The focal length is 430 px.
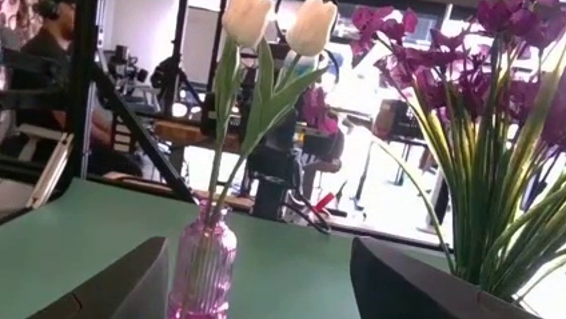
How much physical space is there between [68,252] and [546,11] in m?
0.526

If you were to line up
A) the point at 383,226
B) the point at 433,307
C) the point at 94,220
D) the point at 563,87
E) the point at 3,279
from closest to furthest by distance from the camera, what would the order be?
the point at 433,307 < the point at 563,87 < the point at 3,279 < the point at 94,220 < the point at 383,226

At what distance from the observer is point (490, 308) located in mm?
72

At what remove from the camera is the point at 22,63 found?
28.63 inches

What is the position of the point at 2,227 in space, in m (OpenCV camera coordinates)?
(-0.388, 0.093, 0.550)

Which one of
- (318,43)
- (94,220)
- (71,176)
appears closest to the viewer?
(318,43)

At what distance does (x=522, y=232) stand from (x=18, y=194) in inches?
28.89

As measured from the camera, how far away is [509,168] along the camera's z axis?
27.3 cm

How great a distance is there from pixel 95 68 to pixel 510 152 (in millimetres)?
658

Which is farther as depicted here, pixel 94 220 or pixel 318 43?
pixel 94 220

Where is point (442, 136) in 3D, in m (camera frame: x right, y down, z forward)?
(0.100, -0.014, 0.290)

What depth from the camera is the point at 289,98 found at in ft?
1.241

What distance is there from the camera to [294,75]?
384mm

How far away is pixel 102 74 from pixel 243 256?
1.319ft

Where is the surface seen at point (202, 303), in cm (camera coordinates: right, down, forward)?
(-8.2, 14.6, 42.5)

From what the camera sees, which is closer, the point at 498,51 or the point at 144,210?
the point at 498,51

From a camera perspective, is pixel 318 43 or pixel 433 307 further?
pixel 318 43

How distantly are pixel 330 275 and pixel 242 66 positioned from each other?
1.177 feet

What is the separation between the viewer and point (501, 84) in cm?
27.6

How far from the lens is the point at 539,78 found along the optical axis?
0.891 ft

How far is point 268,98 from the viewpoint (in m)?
0.375

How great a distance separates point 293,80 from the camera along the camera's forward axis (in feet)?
1.228

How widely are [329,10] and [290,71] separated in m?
0.058
